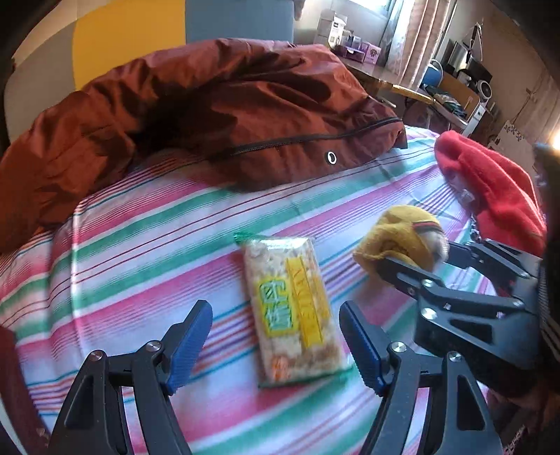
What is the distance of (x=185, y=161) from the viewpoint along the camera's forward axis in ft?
0.648

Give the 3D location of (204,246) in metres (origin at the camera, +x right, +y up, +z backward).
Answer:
(-0.053, -0.001, -0.156)

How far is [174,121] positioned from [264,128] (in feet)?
0.330

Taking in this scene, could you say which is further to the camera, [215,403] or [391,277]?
[391,277]

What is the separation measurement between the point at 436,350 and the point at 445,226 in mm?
215

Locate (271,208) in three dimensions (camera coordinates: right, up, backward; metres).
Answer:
(-0.003, 0.031, -0.183)

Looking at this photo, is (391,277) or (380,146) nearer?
(391,277)

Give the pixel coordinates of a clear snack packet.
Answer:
[298,280]

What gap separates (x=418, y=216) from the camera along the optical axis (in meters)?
0.133

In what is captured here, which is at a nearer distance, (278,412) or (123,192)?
(278,412)

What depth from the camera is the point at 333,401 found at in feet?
0.366

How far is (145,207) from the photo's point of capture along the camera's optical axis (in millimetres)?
165

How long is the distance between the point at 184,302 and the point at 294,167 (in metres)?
0.149

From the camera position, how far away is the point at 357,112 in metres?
0.223

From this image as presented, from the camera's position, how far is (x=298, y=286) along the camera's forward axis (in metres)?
0.132

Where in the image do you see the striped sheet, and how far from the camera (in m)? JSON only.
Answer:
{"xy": [140, 266], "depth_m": 0.139}

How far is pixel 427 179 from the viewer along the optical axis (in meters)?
0.255

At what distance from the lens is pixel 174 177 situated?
0.185m

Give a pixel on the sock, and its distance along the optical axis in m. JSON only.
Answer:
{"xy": [403, 231], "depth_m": 0.131}

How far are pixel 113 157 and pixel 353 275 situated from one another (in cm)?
24.9
